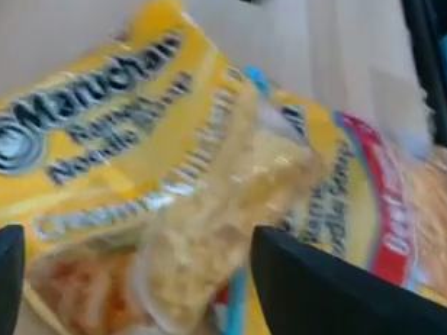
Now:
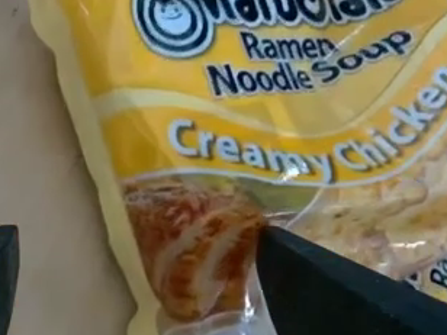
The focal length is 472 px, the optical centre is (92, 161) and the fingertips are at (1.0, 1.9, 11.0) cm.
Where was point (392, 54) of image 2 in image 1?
[182, 93]
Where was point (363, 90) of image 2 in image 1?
[172, 128]
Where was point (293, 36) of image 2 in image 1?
[111, 109]
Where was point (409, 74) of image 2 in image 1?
[197, 103]
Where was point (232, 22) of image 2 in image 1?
[58, 124]
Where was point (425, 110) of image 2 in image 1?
[215, 126]
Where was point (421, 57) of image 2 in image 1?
[200, 87]
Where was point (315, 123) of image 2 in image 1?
[145, 168]
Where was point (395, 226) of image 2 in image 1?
[233, 216]
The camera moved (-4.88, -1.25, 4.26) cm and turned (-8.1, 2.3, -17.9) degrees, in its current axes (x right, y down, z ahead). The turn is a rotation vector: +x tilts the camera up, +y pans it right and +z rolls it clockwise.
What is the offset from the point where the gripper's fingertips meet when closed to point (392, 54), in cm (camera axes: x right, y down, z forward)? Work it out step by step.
Same point in image 1: (182, 93)
Lens distortion: small
Corrected for the turn = (182, 93) rotated by (8.1, -2.3, 17.9) degrees = (192, 54)
Disparity in x = 192 - 392 = -200 px
Pixels from centre = 192 - 92 = 100 px
Depth = (focal length * move right - pixels from centre * move ahead) / disparity = (472 * (-4.88) - 100 * 4.26) / (-200) = (-2303.36 - 426) / (-200) = -2729.36 / (-200) = 13.6 cm
Right of the camera = (x - centre x) * depth / focal length = (392 - 92) * 13.6 / 472 = 8.6 cm
Down from the camera = (y - centre y) * depth / focal length = (54 - 161) * 13.6 / 472 = -3.1 cm
From the fingertips = (right, down, depth) - fingertips = (8.6, -3.1, 13.6) - (1.0, 1.9, 11.0) = (7.6, -5.0, 2.6) cm
Would closing now pinch that exact spot? no
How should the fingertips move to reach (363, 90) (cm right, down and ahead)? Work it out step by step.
Same point in image 1: (172, 128)
Lens distortion: small
Corrected for the turn = (172, 128) rotated by (8.1, -2.3, 17.9) degrees = (171, 85)
Disparity in x = 171 - 363 = -192 px
Pixels from centre = 171 - 92 = 79 px
Depth = (focal length * move right - pixels from centre * move ahead) / disparity = (472 * (-4.88) - 79 * 4.26) / (-192) = (-2303.36 - 336.54) / (-192) = -2639.9 / (-192) = 13.7 cm
Right of the camera = (x - centre x) * depth / focal length = (363 - 92) * 13.7 / 472 = 7.9 cm
Down from the camera = (y - centre y) * depth / focal length = (90 - 161) * 13.7 / 472 = -2.1 cm
From the fingertips = (right, down, depth) - fingertips = (7.9, -2.1, 13.7) - (1.0, 1.9, 11.0) = (6.9, -4.0, 2.7) cm
Would closing now pinch that exact spot? no
